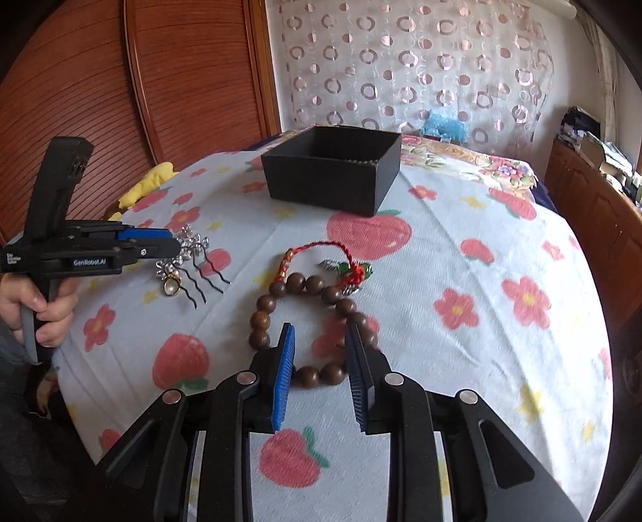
Between the green charm located at (333, 265) and the wooden headboard located at (181, 80), how far is it? Round it.
Answer:
1.08 meters
distance camera the green charm located at (333, 265)
Round it.
Answer:
0.19 meters
hey which is further back, the point at (349, 465) or the wooden headboard located at (181, 80)
Answer:
the wooden headboard located at (181, 80)
Nearer to camera: the point at (484, 333), or the point at (496, 241)?
Answer:
the point at (484, 333)
Camera distance of the point at (198, 404)? Round it.
Answer:
0.07 meters
